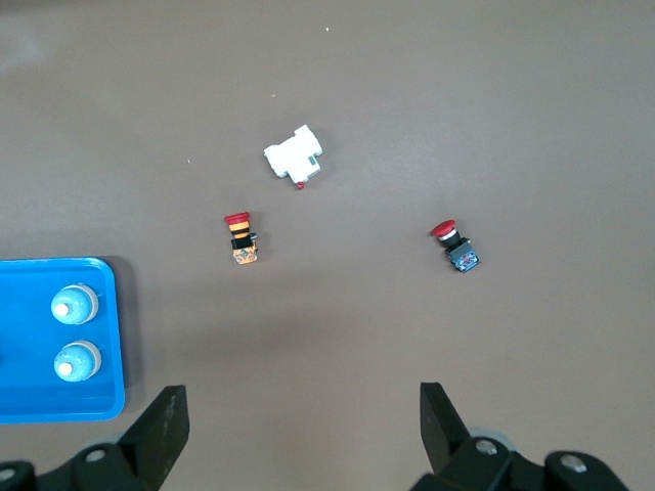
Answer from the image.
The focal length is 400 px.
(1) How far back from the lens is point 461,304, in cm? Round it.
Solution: 63 centimetres.
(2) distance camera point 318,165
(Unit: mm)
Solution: 583 millimetres.
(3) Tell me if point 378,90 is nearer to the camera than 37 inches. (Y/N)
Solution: Y.
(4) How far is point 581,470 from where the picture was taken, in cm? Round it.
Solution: 9 centimetres.
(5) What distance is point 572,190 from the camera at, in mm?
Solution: 608 millimetres.
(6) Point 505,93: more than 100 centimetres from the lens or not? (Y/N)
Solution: N.
